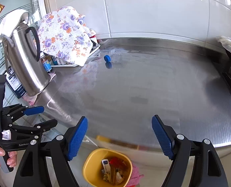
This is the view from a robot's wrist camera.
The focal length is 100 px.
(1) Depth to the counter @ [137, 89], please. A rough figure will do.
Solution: Its depth is about 11 inches.
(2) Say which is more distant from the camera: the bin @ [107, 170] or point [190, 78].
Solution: That would be the bin @ [107, 170].
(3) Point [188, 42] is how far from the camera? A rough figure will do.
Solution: Close to 16 inches.
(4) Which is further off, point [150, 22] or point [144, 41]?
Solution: Point [144, 41] is the farther one.
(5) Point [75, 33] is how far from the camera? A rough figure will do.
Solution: About 17 inches from the camera.
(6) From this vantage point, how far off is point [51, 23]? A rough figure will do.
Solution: Somewhere near 15 inches.
